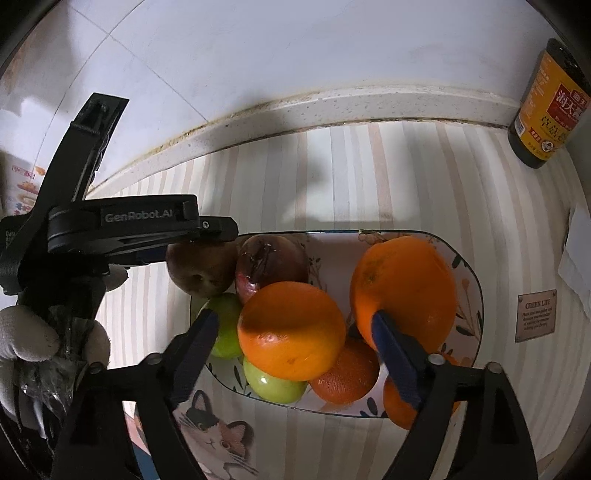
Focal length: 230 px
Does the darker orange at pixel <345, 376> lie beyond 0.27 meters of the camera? no
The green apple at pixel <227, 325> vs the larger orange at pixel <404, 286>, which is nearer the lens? larger orange
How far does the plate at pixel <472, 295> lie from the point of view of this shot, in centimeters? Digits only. 14.1
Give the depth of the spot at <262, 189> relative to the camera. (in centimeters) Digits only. 25.1
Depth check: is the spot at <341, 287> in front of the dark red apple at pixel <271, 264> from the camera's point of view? no
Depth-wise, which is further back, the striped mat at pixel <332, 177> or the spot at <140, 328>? spot at <140, 328>
